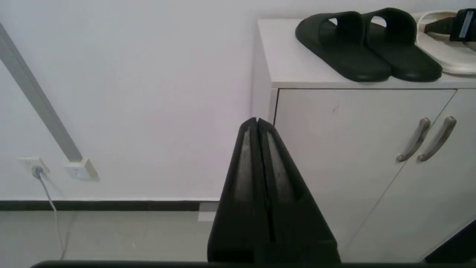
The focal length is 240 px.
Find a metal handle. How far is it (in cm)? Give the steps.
Position in the image: (450, 121)
Edge pixels: (422, 161), (454, 118)
Apparent span = sqrt((454 - 422)**2 + (161 - 118)**2) = 54 px
True span ~ 9.7 cm
Depth = focal length * true span / apparent span = 240 * 9.7 / 54 = 43.1 cm
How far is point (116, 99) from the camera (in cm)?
72.3
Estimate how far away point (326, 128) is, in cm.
39.8
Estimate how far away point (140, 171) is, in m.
0.940
